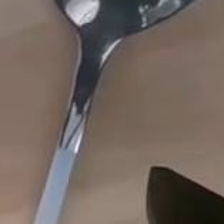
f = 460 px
Depth to pixel 37,114, please. Measure in mm. Tell me briefly.
=> 119 millimeters or so.
I want to know how far pixel 66,190 is from the camera. Measure in mm. Tell me briefly.
=> Maybe 129 millimeters.
In this picture, how far from the camera is pixel 3,52? Measure in mm. Tell me briefly.
=> Close to 111 millimeters.
Would you say pixel 30,140 sits under 60 millimeters away from the camera? True or false?
=> False.
I want to know how far pixel 9,97 is from the camera. Measure in mm. Answer in a sentence.
=> It's 116 millimeters away.
